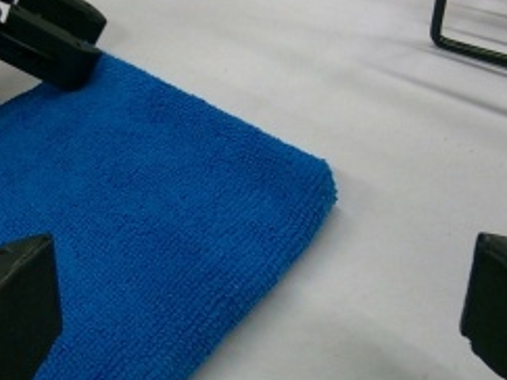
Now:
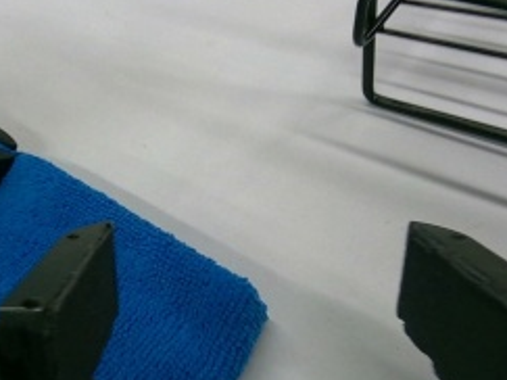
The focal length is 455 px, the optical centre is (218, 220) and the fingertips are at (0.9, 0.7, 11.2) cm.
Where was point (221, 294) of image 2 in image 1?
[303, 170]
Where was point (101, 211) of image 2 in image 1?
[195, 108]
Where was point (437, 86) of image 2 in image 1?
[500, 34]
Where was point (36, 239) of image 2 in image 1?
[133, 130]
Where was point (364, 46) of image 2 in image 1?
out of view
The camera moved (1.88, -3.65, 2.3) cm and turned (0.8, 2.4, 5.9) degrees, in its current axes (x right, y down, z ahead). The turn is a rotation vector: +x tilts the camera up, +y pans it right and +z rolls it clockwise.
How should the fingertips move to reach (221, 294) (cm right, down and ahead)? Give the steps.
In image 1: (303, 170)
Lens distortion: small
Without the rotation = (303, 170) rotated by (-0.8, -2.4, -5.9) degrees = (278, 169)
Parallax in y = 169 - 294 = -125 px
Pixels from centre = 169 - 220 = -51 px
Depth = (focal length * move down - pixels from centre * move ahead) / parallax = (455 * (-3.65) - (-51) * 2.3) / (-125) = (-1660.75 - (-117.3)) / (-125) = -1543.45 / (-125) = 12.3 cm
Right of the camera = (x - centre x) * depth / focal length = (221 - 218) * 12.3 / 455 = 0.1 cm
Down from the camera = (y - centre y) * depth / focal length = (294 - 220) * 12.3 / 455 = 2.0 cm
Offset = (right, down, depth) - fingertips = (0.1, 2.0, 12.3) - (0.9, 0.7, 11.2) = (-0.8, 1.3, 1.1) cm
Between the fingers? maybe
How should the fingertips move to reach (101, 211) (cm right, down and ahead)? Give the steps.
In image 1: (195, 108)
Lens distortion: small
Without the rotation = (195, 108) rotated by (-0.8, -2.4, -5.9) degrees = (165, 118)
Parallax in y = 118 - 211 = -93 px
Pixels from centre = 118 - 220 = -102 px
Depth = (focal length * move down - pixels from centre * move ahead) / parallax = (455 * (-3.65) - (-102) * 2.3) / (-93) = (-1660.75 - (-234.6)) / (-93) = -1426.15 / (-93) = 15.3 cm
Right of the camera = (x - centre x) * depth / focal length = (101 - 218) * 15.3 / 455 = -3.9 cm
Down from the camera = (y - centre y) * depth / focal length = (211 - 220) * 15.3 / 455 = -0.3 cm
Offset = (right, down, depth) - fingertips = (-3.9, -0.3, 15.3) - (0.9, 0.7, 11.2) = (-4.8, -1.0, 4.1) cm
Between the fingers? no
